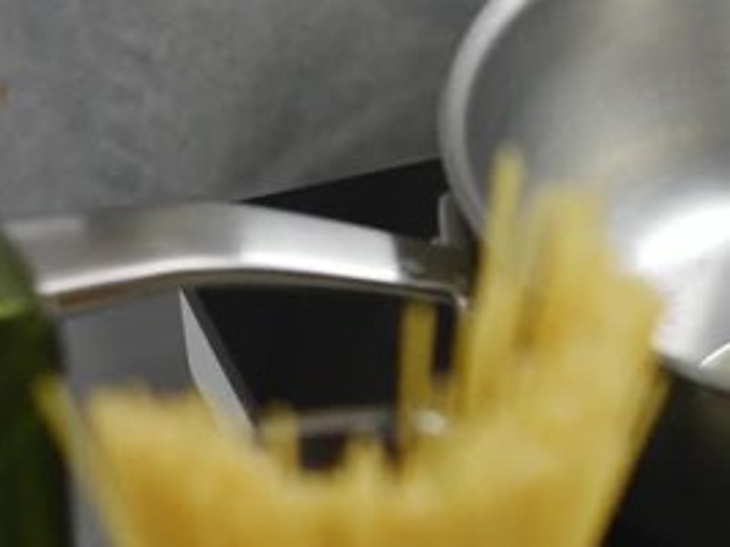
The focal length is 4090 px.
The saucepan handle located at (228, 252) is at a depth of 897 mm.
